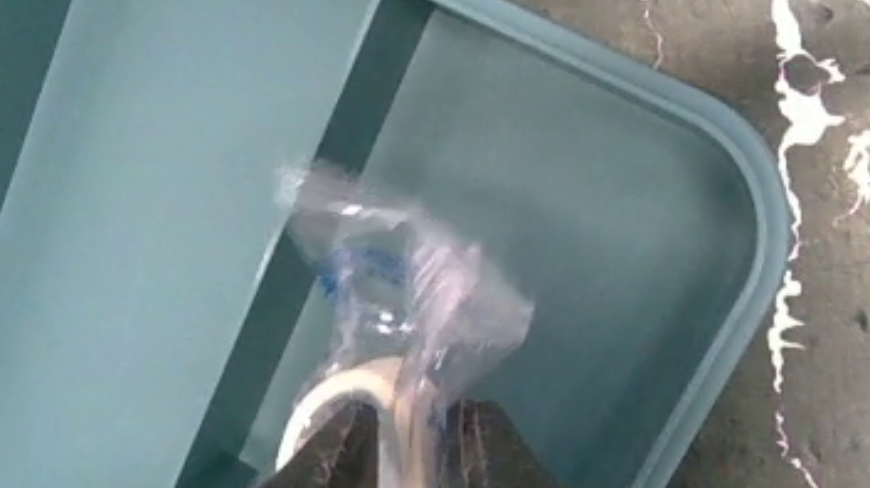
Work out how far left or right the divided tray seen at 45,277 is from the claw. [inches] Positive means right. -3.3
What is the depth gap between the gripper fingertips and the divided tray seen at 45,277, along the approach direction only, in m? 0.061
